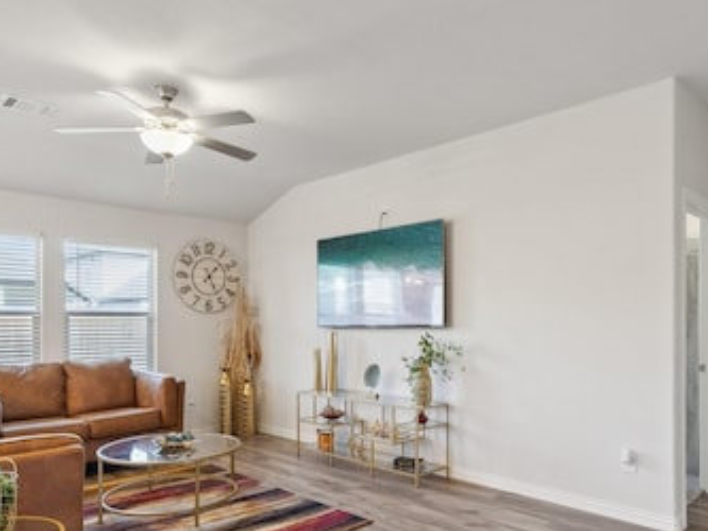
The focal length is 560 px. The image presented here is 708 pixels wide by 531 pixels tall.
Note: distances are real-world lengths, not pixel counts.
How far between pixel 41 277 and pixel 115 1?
332cm

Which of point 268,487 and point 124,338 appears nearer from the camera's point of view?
point 268,487

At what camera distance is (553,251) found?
3886mm

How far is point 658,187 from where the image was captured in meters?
3.43

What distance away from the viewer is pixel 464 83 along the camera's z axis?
11.9 feet

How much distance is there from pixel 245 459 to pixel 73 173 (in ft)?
9.51

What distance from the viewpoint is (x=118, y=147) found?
4715 millimetres

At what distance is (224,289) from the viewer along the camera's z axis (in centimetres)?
642

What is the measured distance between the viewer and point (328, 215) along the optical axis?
18.5ft

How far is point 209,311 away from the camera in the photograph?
20.6 feet

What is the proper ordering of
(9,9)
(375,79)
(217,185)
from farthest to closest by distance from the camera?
(217,185)
(375,79)
(9,9)

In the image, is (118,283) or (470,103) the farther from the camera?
(118,283)

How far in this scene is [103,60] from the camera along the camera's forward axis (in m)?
3.29

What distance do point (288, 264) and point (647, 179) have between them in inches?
143

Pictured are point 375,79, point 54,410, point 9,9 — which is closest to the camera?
point 9,9

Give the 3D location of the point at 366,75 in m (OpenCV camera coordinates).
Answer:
(0.08, -1.12, 3.56)

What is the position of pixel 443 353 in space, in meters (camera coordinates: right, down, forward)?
(0.72, 0.73, 4.45)

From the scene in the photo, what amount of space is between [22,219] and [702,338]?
5724mm

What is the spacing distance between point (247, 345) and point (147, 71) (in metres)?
3.45

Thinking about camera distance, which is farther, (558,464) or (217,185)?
(217,185)

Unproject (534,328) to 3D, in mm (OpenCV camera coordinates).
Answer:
(1282, 464, 3927)

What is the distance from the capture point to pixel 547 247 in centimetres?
392

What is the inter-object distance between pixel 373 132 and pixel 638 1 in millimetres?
2093
